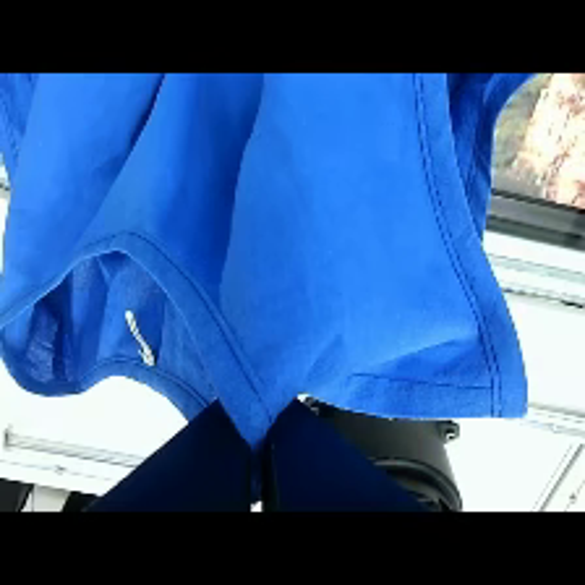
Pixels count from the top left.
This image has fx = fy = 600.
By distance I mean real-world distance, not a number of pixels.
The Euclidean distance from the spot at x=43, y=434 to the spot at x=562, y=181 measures 42.9 centimeters.
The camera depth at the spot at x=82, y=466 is 51.8 centimeters.
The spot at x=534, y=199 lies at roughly 37.6 centimeters from the camera.
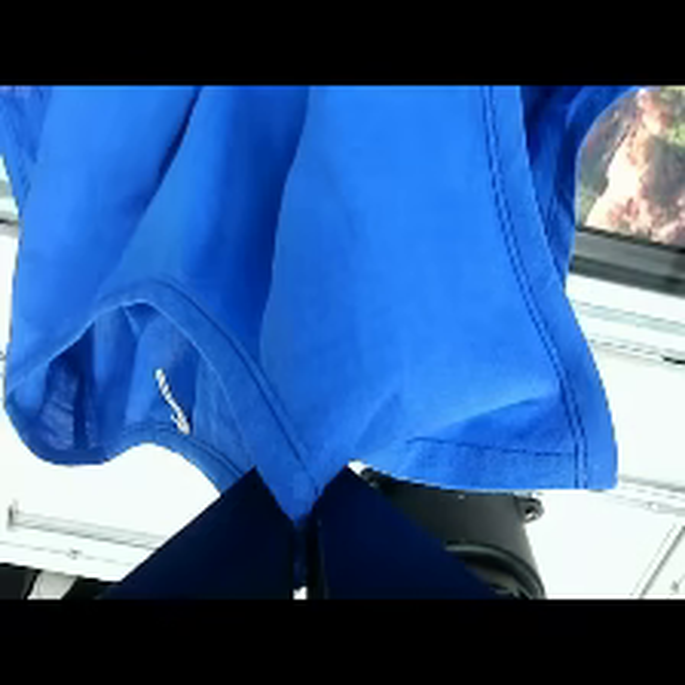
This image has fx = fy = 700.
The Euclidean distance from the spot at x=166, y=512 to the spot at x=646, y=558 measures 33.7 centimeters.
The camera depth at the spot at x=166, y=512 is 49.6 centimeters.
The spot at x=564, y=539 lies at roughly 48.7 centimeters from the camera.
